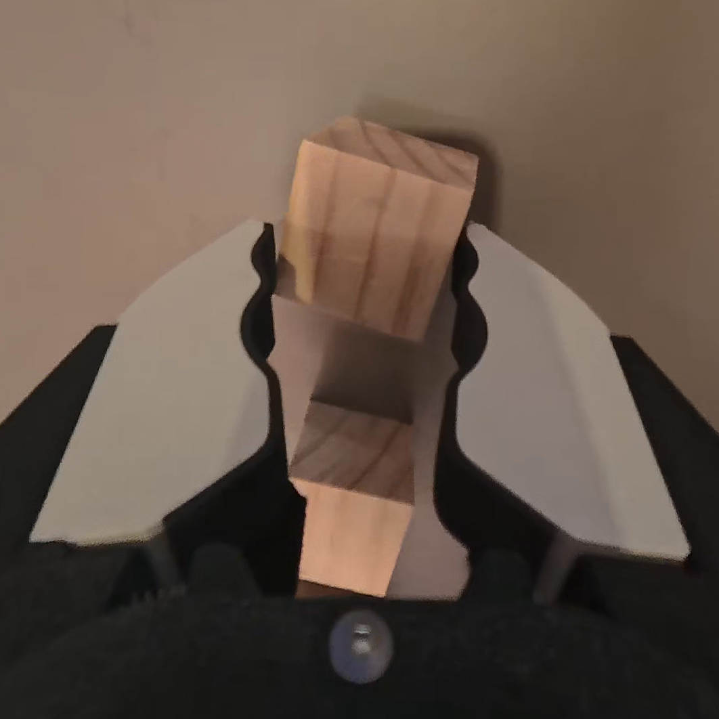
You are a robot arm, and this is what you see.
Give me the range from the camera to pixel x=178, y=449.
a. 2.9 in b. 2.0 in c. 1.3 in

a. 2.9 in

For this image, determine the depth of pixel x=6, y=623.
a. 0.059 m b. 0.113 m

a. 0.059 m

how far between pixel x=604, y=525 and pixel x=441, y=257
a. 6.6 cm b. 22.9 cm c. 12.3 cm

a. 6.6 cm

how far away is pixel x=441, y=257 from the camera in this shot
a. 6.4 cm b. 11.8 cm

b. 11.8 cm

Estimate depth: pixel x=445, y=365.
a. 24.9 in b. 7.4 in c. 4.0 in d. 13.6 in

b. 7.4 in

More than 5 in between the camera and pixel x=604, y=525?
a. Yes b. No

b. No

